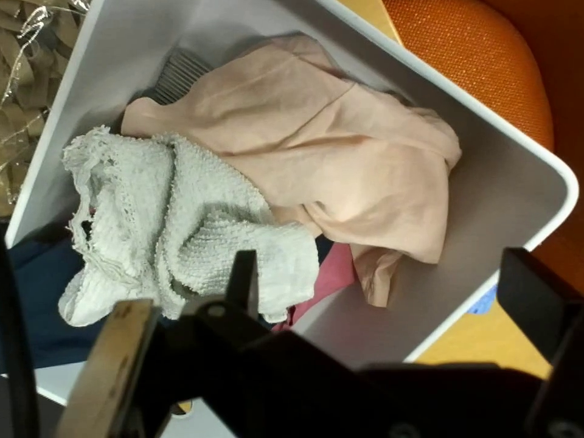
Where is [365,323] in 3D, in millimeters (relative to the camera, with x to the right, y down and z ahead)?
(65, 92, 393)

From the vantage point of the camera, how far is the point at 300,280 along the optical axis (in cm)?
32.3

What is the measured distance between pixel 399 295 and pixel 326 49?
0.220 metres

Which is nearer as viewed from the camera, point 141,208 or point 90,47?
point 90,47

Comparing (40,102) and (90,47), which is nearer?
(90,47)

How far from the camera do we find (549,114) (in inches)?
26.53

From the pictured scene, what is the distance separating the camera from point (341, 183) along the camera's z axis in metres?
0.336

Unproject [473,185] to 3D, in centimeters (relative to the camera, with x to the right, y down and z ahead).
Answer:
(13.9, -2.6, 33.8)

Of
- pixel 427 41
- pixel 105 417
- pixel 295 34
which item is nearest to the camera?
pixel 105 417

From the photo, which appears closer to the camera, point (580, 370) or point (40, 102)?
point (580, 370)

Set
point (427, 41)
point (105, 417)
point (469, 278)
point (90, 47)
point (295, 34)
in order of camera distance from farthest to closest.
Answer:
1. point (427, 41)
2. point (295, 34)
3. point (469, 278)
4. point (90, 47)
5. point (105, 417)

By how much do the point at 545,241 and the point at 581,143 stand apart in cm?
18.3

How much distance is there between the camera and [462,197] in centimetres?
34.8

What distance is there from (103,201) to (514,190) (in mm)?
277

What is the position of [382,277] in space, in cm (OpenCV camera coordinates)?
(7.8, 5.1, 38.4)

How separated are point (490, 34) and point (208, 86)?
47.6 cm

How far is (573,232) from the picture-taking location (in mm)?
696

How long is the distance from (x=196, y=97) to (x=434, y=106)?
0.186 m

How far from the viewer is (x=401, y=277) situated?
0.378 m

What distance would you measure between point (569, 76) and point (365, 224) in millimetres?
460

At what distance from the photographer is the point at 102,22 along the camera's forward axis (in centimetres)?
25.4

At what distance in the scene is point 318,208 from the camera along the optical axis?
1.134ft

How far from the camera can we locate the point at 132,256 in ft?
1.049
